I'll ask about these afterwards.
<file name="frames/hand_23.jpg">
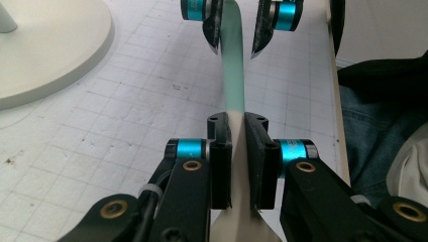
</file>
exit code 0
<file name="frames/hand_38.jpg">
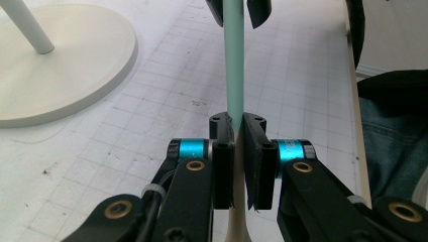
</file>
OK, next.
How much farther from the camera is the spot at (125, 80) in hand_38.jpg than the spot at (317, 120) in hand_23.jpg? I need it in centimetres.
3.5 cm
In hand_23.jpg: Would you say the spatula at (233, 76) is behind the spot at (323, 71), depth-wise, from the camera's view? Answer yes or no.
No
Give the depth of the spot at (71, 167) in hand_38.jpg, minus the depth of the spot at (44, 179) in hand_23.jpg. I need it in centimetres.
2.5 cm
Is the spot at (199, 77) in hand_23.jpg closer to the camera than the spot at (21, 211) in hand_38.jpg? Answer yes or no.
No
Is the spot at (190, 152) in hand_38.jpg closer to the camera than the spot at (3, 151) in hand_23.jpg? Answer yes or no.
Yes
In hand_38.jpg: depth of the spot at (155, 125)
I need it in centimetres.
21.4 cm
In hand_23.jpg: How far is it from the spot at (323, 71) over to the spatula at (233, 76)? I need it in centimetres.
19.1 cm
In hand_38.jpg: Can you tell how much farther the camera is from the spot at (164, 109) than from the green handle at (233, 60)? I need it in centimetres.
12.8 cm
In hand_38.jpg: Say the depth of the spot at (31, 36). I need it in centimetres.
23.7 cm
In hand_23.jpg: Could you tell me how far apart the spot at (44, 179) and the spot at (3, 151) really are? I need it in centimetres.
4.4 cm
